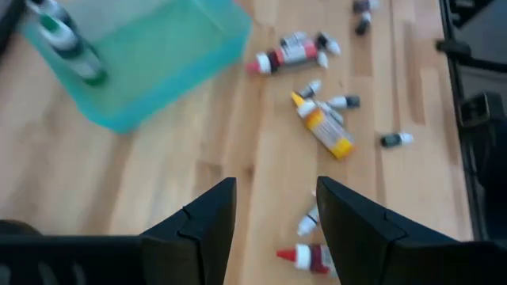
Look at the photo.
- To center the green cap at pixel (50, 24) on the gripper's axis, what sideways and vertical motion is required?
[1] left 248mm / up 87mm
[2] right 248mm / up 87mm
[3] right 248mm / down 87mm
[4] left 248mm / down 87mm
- [1]
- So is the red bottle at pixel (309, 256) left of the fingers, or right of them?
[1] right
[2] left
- [1]
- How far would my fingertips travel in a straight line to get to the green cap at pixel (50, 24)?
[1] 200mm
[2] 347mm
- [2]
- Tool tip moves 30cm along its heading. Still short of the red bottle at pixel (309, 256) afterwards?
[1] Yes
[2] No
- [2]
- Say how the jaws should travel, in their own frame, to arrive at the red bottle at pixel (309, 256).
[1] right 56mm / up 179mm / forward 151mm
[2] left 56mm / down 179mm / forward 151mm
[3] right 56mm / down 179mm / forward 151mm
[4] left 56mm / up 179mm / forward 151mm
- [3]
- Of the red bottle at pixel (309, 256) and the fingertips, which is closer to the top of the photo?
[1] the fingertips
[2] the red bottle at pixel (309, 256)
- [1]
